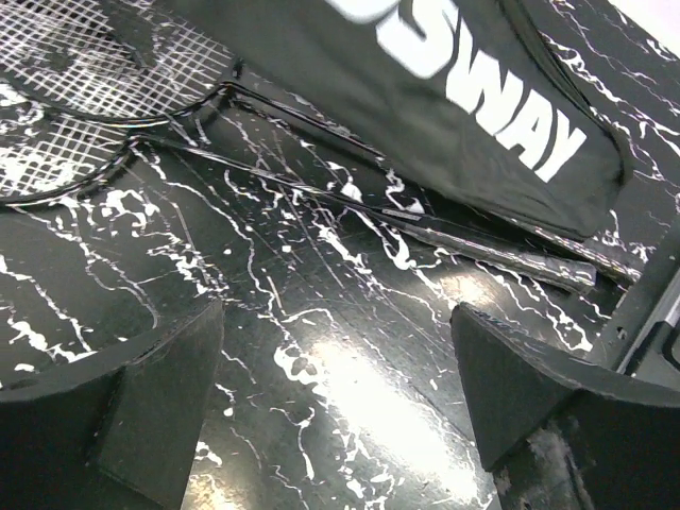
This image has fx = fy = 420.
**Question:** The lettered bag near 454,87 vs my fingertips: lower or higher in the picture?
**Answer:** higher

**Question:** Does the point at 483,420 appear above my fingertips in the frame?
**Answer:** no

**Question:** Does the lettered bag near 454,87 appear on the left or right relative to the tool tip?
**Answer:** right

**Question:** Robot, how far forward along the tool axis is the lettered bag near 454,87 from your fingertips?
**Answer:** roughly 0.124 metres

